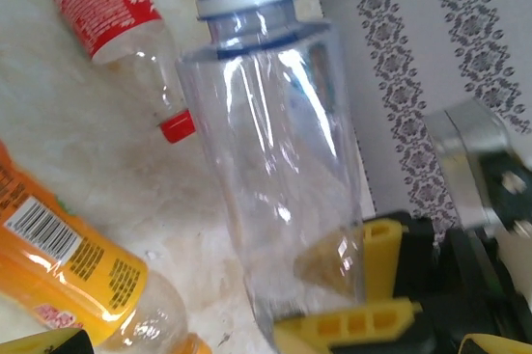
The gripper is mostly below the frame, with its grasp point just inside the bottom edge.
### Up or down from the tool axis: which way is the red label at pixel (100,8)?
up

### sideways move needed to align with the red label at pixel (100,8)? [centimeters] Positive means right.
-11.4

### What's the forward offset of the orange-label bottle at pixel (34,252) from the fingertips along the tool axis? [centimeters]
8.3

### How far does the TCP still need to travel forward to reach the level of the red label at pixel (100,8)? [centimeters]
20.9

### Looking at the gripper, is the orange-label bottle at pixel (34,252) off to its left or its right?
left

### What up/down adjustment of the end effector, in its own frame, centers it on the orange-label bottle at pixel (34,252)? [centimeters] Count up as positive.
-2.5

